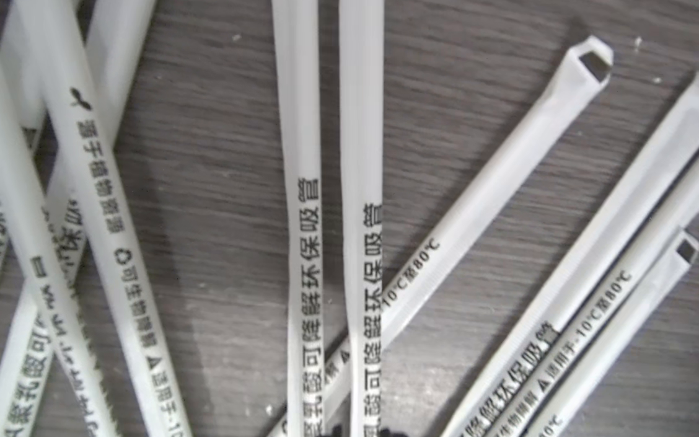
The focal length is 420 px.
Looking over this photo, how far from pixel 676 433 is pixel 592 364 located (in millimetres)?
50

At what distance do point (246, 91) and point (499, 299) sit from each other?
0.320ft

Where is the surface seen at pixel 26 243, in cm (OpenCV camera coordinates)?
(-7.6, 0.6, 9.8)

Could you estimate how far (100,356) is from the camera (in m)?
0.124

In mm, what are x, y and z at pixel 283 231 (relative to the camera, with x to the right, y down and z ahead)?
(-19, 4, 123)

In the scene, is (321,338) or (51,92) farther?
(321,338)

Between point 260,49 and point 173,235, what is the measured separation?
0.055 metres

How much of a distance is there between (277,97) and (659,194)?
0.119 metres

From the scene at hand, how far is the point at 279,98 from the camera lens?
0.113 metres

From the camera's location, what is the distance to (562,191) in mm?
129

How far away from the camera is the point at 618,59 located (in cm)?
12.3

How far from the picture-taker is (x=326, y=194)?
0.392ft

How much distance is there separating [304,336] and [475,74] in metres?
0.087

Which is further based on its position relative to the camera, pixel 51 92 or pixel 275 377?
pixel 275 377

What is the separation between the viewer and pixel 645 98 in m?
0.126

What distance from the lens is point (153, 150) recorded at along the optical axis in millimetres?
115

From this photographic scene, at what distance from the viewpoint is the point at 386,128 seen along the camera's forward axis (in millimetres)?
120

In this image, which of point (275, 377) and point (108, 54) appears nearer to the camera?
point (108, 54)

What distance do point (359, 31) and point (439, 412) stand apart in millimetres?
115

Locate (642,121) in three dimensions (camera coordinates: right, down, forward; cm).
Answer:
(9.0, -2.8, 12.8)

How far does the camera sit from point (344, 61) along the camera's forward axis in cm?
11.1
